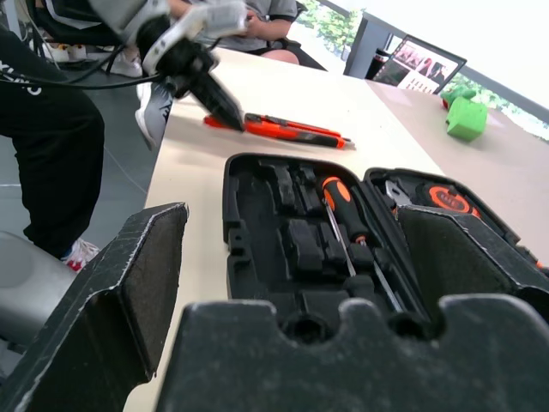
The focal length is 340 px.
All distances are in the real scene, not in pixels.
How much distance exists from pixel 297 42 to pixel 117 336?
1.353 metres

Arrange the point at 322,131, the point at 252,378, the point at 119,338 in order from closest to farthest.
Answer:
the point at 252,378 < the point at 119,338 < the point at 322,131

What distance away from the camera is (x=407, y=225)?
0.311 ft

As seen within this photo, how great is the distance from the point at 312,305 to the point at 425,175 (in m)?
0.245

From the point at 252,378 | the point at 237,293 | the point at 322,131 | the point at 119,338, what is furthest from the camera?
the point at 322,131

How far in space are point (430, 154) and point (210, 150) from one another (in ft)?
1.135

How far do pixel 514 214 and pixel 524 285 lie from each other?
18.77 inches

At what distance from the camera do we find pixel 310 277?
257mm

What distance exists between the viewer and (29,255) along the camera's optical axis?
365 mm

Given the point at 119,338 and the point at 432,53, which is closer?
the point at 119,338

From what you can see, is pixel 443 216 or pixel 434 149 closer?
pixel 443 216

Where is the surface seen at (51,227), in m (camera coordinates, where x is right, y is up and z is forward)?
(-0.470, -0.050, 0.716)

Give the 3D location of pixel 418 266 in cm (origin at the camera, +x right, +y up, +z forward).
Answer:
(3.9, -1.7, 9.0)

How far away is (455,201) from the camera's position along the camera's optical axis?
365 millimetres

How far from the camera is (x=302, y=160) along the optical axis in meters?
0.351

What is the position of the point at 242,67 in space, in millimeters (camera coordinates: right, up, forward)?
(-53, 252, 622)

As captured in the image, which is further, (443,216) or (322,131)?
(322,131)

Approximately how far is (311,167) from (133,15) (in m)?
0.226

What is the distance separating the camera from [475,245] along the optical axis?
0.067 meters

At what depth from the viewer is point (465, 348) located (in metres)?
0.041

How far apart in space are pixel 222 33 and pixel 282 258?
0.718ft

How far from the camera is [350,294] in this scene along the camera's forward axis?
0.245 metres

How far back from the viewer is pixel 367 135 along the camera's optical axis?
1.700 ft
